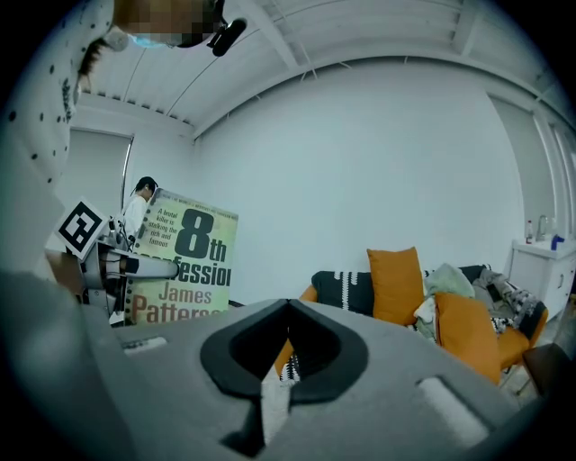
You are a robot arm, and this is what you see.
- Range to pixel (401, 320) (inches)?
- 21.6 in
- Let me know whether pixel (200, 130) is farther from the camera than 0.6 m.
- Yes
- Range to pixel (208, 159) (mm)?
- 1563 mm
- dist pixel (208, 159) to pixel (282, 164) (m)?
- 1.212 m
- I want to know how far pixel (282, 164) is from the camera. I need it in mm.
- 1112 mm
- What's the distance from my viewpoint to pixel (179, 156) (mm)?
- 1445 mm
